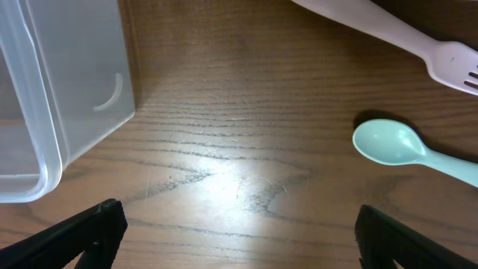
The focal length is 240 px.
A caption banner slides in from one edge of the photo. From which edge, bottom or top, must it come to cover the teal spoon at [396, 142] before the white fork at [426, 45]?
Answer:
Bottom
If a scanner read this picture from top to bottom, which of the white fork at [426, 45] or the teal spoon at [396, 142] would get scanned first?
Answer:
The white fork
Which border of the frame, right or left, lies furthest from the white fork at [426, 45]?
Answer:
Left
